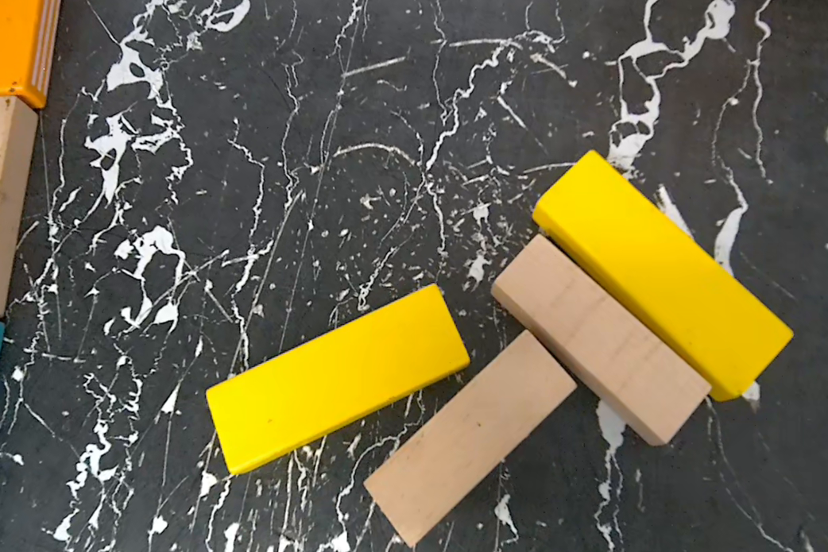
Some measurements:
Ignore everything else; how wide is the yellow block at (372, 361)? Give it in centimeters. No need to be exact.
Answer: It's about 3 centimeters across.
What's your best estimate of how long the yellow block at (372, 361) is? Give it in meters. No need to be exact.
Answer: 0.09 meters or so.
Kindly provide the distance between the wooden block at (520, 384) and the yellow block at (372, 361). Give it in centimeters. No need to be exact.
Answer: Close to 5 centimeters.
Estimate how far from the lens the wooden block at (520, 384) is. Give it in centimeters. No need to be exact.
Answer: Estimated at 18 centimeters.
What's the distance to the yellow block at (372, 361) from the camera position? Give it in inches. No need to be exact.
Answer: About 7 inches.
